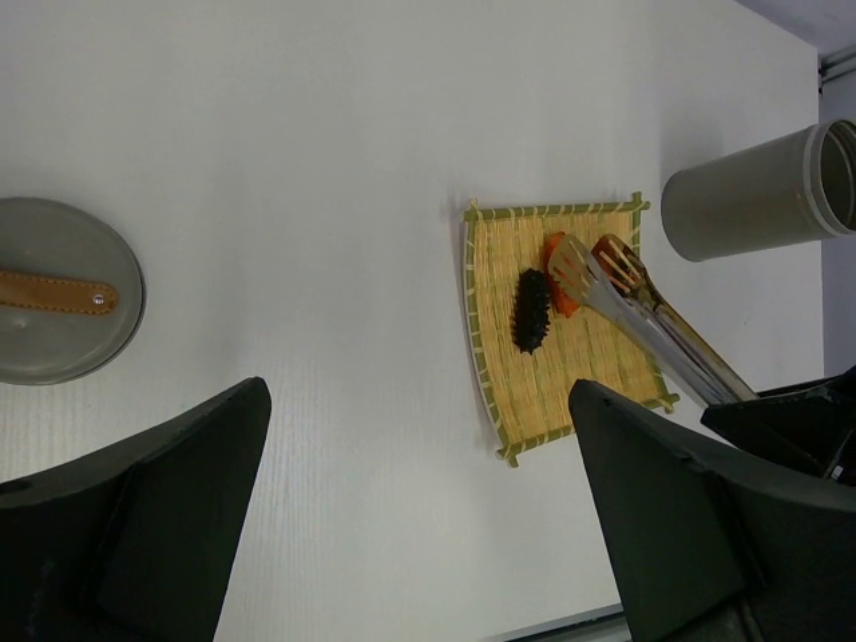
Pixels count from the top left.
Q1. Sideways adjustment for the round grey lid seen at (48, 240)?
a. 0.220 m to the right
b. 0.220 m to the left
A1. b

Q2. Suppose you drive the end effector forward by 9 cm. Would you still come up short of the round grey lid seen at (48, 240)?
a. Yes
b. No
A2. a

